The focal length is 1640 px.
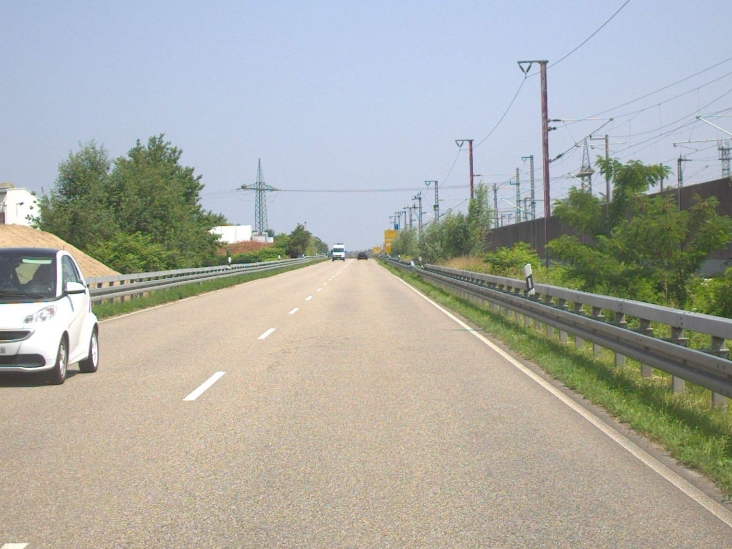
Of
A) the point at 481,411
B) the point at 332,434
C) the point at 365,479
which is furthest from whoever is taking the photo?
the point at 481,411

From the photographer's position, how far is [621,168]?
42.7 metres

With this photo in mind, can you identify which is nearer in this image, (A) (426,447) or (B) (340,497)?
(B) (340,497)

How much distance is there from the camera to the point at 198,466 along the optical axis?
11.5 metres

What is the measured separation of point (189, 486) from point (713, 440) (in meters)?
4.04

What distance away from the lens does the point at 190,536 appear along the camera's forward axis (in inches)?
339

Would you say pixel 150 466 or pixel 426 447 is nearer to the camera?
pixel 150 466

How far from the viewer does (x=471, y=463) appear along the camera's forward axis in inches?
466

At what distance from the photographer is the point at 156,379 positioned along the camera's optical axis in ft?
62.7

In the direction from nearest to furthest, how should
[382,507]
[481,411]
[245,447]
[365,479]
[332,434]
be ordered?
[382,507]
[365,479]
[245,447]
[332,434]
[481,411]

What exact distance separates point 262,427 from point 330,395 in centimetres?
309

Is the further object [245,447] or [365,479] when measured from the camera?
[245,447]

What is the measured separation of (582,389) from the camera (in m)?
18.0

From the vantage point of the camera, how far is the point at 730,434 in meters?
13.2

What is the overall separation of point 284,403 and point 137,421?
209 cm

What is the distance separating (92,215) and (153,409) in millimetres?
63323

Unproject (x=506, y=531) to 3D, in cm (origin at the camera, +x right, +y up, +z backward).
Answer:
(76, -138, -892)

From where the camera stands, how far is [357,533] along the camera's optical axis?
8.86m

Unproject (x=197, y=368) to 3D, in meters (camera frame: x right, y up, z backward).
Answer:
(-2.14, -1.18, -20.90)

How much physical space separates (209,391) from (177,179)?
6005 cm

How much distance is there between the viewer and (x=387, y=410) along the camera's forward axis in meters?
15.6

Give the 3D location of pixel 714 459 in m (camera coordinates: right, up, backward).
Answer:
(2.45, -1.30, -11.54)

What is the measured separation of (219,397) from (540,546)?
8693 millimetres
